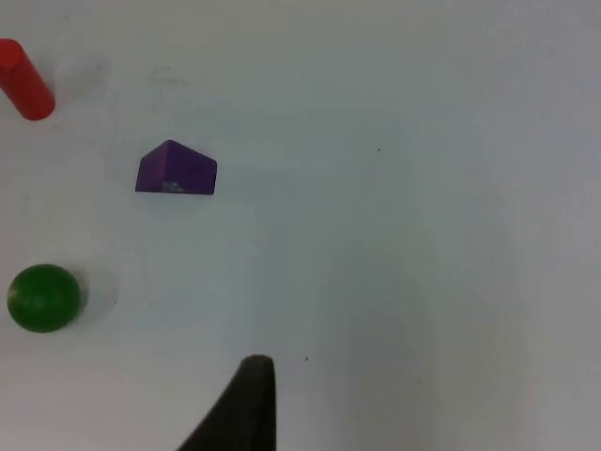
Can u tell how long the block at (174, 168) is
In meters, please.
~0.057 m.
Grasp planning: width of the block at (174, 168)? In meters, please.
~0.037 m.
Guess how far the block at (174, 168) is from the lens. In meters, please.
~0.407 m.
